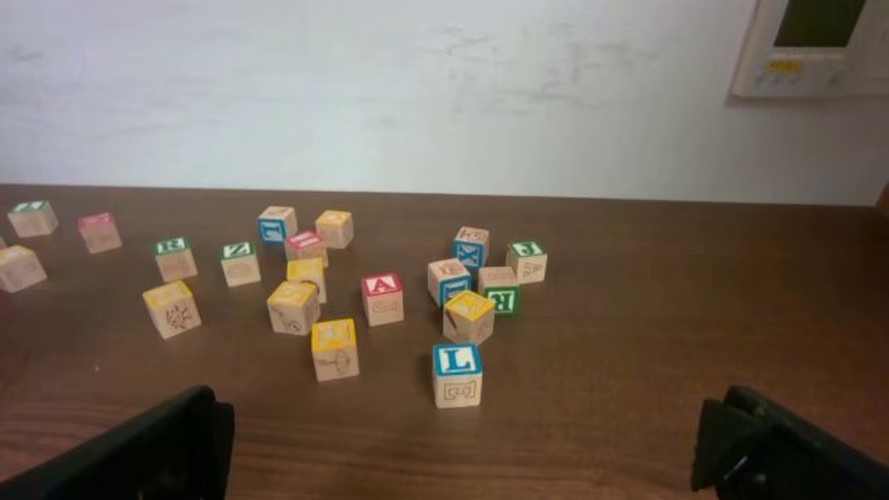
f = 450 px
I'd like to know the width of the cube at 454,359. -> 1.3 inches.
